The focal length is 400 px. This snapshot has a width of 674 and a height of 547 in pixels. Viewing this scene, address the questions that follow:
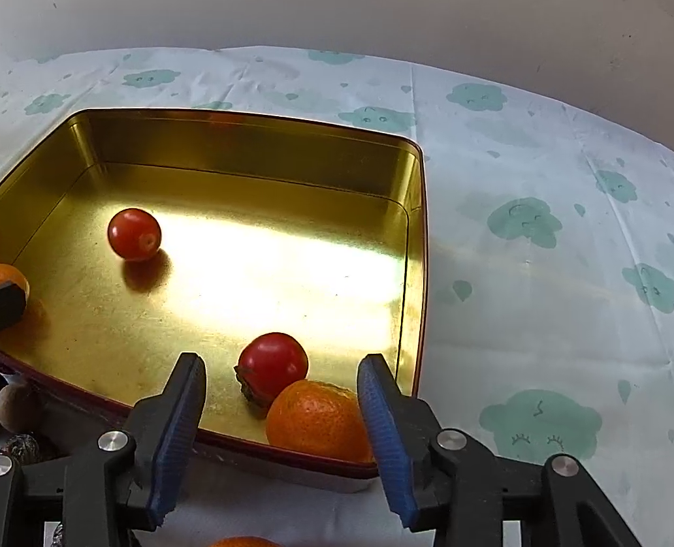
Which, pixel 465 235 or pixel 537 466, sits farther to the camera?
pixel 465 235

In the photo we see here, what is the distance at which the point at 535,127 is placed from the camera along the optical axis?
0.348 metres

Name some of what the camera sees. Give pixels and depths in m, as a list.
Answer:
- brown round fruit (19,409): 0.127 m
- gold tin tray (218,145): 0.241 m

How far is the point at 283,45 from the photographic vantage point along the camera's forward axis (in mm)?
514

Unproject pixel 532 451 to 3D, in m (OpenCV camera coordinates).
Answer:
(0.095, 0.083, 0.162)

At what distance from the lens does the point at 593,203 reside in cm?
28.5

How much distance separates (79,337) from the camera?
0.174 m

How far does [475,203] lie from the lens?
26.5 centimetres

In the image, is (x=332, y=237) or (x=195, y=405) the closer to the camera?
(x=195, y=405)

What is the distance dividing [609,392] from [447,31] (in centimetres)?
48.1

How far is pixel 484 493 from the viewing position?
0.063 metres

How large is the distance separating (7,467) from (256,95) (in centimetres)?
34.6

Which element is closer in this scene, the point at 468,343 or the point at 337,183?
the point at 468,343

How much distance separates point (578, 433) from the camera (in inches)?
6.58

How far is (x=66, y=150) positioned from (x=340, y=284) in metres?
0.209

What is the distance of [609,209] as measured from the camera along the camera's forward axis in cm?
28.5

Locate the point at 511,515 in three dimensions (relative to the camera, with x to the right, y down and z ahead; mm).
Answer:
(39, 50, 68)

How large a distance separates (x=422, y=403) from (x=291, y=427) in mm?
52
